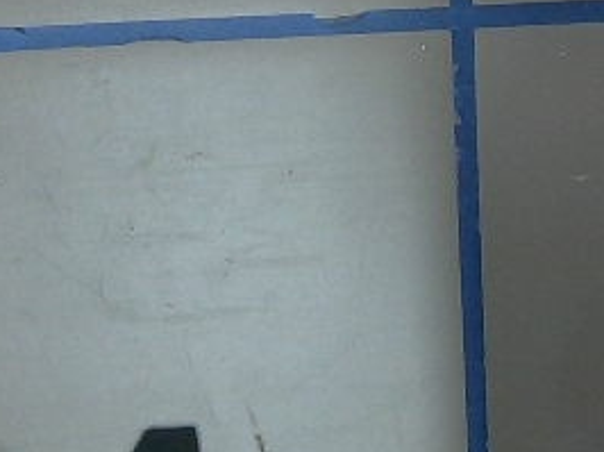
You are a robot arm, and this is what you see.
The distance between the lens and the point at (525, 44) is 450 mm.
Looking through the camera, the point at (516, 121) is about 459 mm away.
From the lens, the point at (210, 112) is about 472 mm away.
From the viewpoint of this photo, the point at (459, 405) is 496 mm away.
